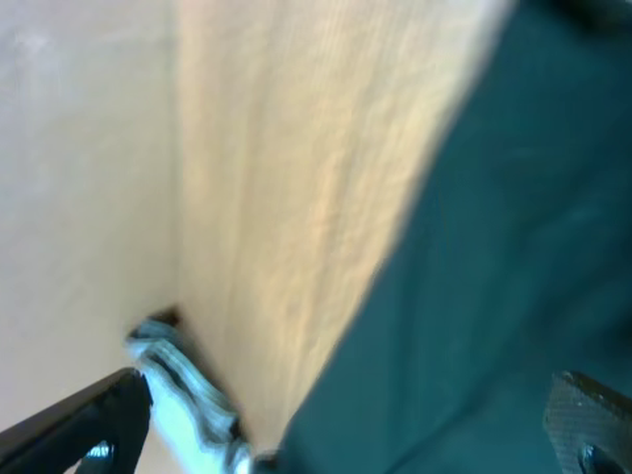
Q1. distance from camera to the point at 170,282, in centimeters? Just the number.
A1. 68.5

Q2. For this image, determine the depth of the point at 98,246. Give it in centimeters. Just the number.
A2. 54.3

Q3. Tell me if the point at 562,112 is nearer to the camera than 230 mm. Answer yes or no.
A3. yes

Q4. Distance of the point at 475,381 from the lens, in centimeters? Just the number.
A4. 20.0

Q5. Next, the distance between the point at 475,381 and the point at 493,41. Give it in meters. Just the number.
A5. 0.150

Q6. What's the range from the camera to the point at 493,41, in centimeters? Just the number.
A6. 14.9

